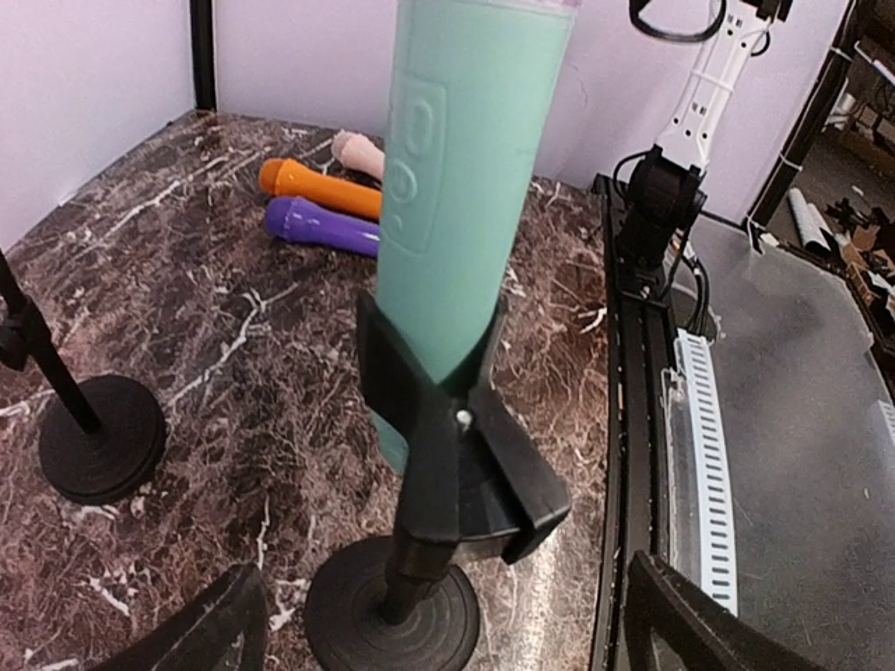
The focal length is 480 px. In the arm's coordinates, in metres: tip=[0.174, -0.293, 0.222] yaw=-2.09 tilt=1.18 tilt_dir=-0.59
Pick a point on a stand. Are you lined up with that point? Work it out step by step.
Stand: at (101, 448)
Where the gripper would land, going straight down: (447, 591)
Gap right in the image: about -0.220 m
Gap up in the image: about 0.111 m
Image right, in the arm's axes = (cos(yaw), sin(yaw)) = (cos(-2.09), sin(-2.09)) = (-0.496, -0.868)
Image up, in the arm's axes = (-sin(yaw), cos(yaw)) = (0.868, -0.496)
Move = gap right * image right + gap up * image up = -0.220 * (-0.496, -0.868) + 0.111 * (0.868, -0.496) = (0.205, 0.136) m
New position = tip + move = (0.174, -0.293) + (0.205, 0.136) = (0.379, -0.157) m
Distance to move = sqrt(0.205^2 + 0.136^2) = 0.246 m
Lined up (within 0.02 m)? 0.246 >= 0.02, so no
